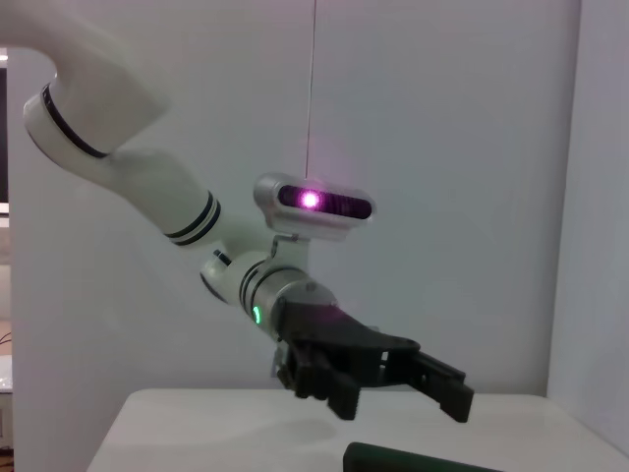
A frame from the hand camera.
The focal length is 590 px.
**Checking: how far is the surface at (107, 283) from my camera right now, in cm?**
79.7 cm

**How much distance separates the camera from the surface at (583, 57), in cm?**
82.3 cm

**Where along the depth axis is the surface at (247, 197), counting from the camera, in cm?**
80.6 cm

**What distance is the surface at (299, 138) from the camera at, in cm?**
80.5 cm

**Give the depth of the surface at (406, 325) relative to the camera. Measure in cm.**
86.9 cm

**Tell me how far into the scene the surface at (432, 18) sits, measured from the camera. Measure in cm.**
81.3 cm

